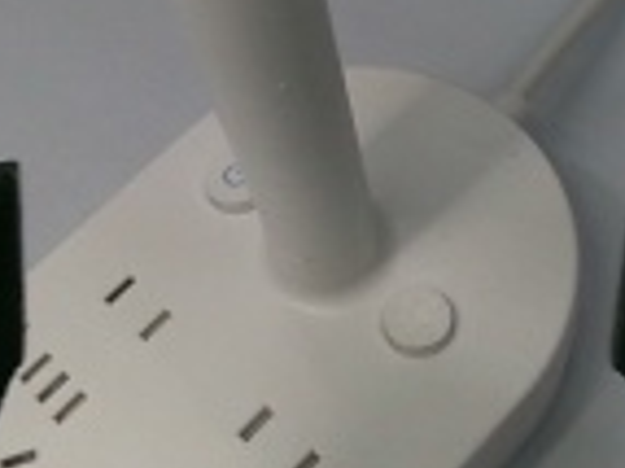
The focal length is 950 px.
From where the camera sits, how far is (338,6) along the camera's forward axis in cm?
27.6

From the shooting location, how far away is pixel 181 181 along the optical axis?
218 millimetres

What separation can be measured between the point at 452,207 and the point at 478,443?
0.050 meters

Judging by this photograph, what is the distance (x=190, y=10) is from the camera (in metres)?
0.127

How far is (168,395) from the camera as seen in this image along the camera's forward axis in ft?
0.632

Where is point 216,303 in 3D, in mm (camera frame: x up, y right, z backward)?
(-14, -21, -201)

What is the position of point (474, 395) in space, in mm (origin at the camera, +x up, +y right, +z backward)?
(-30, 29, -183)

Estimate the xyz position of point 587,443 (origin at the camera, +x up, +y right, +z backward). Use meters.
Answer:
(-0.043, 0.056, -0.206)

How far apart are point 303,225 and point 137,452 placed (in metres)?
0.057

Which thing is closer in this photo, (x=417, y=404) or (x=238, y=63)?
(x=238, y=63)

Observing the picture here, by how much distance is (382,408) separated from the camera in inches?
7.26

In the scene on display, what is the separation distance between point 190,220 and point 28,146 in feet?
0.273

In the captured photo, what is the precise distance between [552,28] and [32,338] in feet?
0.513

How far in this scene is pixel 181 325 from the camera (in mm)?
199

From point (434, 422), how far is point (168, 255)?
6.7cm

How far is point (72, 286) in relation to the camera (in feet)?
0.685

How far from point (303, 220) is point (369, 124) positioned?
52 millimetres

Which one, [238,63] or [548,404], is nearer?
[238,63]

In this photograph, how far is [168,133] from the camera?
0.263 metres

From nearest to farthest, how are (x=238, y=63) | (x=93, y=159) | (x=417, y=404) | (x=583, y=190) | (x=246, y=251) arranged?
1. (x=238, y=63)
2. (x=417, y=404)
3. (x=246, y=251)
4. (x=583, y=190)
5. (x=93, y=159)

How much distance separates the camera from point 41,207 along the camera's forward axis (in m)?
0.259

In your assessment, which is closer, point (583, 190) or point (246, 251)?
point (246, 251)

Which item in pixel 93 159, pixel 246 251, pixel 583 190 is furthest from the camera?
pixel 93 159
